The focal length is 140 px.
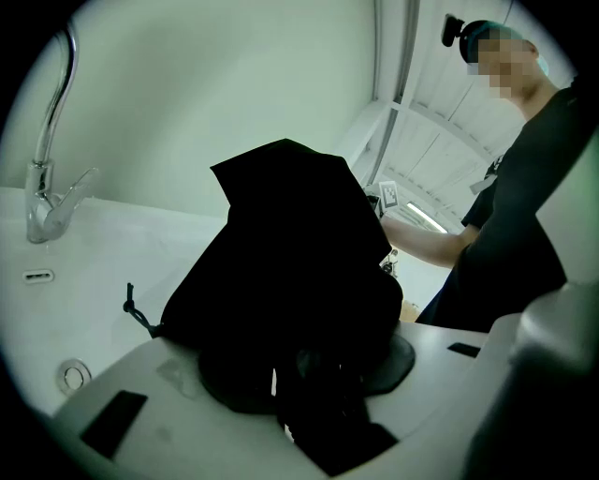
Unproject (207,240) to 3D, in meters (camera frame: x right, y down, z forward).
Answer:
(-0.270, 0.002, 0.367)

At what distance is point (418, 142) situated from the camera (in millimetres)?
1386

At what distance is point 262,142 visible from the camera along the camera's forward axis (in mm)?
515

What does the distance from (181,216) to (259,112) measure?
0.451 metres

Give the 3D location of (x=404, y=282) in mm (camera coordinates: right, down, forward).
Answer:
(2824, 1164, 3241)

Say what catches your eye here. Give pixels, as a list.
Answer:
- bag (291,254)

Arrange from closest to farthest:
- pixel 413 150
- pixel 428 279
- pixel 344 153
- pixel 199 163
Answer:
pixel 199 163 → pixel 344 153 → pixel 413 150 → pixel 428 279

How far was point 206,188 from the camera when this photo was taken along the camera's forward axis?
438 mm

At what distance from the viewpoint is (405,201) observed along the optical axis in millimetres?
2887

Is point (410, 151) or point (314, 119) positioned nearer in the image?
point (314, 119)

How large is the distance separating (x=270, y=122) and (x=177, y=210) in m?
0.487

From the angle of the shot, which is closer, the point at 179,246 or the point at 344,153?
the point at 179,246

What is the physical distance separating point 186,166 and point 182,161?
0.022 meters

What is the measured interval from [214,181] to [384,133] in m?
2.203

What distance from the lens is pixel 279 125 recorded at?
1.705 ft

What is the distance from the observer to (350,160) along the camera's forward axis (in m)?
1.131

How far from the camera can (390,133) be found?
148.7 cm

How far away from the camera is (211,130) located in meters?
0.325
